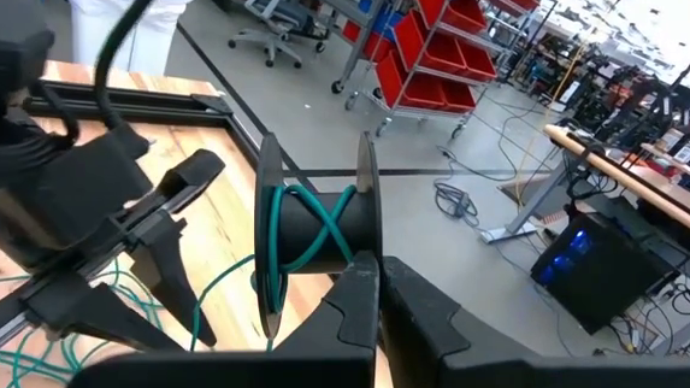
The estimated depth of the spot at pixel 627,325 from the camera is 2.15m.
From where the picture was taken, the small black reel located at 316,225 is about 0.12m away.
The distance between the lens and the spot at pixel 204,7 is 4.09m.
Relative to the camera, the spot at pixel 133,62 sits at a depth of 1.81m.
Measured point to point, the small black reel located at 316,225 and the spot at pixel 600,112 are 5.83m apart.
Seen from the camera, of the spot at pixel 16,97 and the spot at pixel 613,10 the further one is the spot at pixel 613,10.
